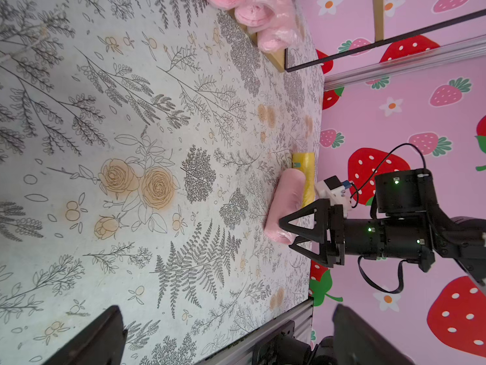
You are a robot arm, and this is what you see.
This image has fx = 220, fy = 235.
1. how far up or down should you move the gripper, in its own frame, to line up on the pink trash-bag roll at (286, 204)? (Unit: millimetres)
Down by 119 mm
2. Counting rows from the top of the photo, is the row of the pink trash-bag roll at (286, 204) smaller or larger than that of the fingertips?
Smaller
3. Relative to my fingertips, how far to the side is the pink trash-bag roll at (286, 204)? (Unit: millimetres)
Right by 101 mm
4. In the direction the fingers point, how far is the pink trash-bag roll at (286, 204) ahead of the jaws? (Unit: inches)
11 in
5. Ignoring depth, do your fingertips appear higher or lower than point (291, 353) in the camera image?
Higher
